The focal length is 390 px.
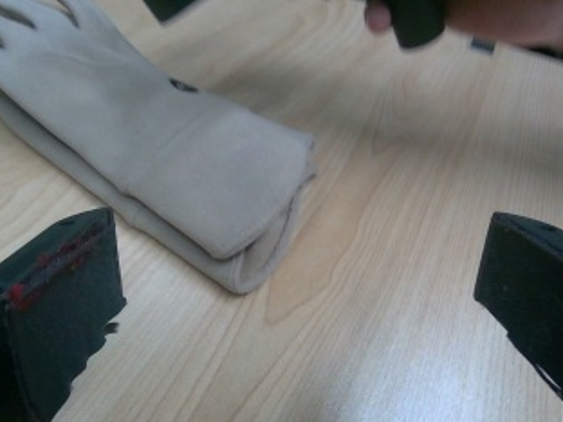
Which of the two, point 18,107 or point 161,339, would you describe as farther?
point 18,107

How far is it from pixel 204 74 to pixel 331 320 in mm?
192

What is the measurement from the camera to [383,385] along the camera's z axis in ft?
0.463

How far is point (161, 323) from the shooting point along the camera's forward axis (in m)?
0.144

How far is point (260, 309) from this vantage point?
0.154 m

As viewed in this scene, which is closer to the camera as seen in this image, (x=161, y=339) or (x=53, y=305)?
(x=53, y=305)

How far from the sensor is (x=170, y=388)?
0.129 m

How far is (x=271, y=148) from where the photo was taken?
0.616 feet

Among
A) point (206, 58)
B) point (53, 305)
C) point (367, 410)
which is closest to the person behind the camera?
point (53, 305)

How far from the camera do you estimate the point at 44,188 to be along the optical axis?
0.179 meters

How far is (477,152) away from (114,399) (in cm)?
23.8

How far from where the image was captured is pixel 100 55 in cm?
21.0

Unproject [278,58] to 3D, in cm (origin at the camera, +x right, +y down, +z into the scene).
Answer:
(-0.2, -11.6, 29.9)

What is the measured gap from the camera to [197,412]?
4.94 inches

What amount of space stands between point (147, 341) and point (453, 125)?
233mm

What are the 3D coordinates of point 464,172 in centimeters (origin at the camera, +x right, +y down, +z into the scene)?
(10.7, -2.3, 23.5)

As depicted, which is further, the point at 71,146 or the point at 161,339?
the point at 71,146

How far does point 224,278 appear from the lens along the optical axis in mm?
158

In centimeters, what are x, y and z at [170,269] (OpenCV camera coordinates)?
(-4.6, 2.4, 16.0)

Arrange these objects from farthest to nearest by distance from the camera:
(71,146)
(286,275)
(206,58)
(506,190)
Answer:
(206,58)
(506,190)
(71,146)
(286,275)

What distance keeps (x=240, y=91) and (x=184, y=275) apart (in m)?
0.147

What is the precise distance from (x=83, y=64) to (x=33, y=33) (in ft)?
0.118

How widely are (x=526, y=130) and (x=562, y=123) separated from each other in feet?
0.125
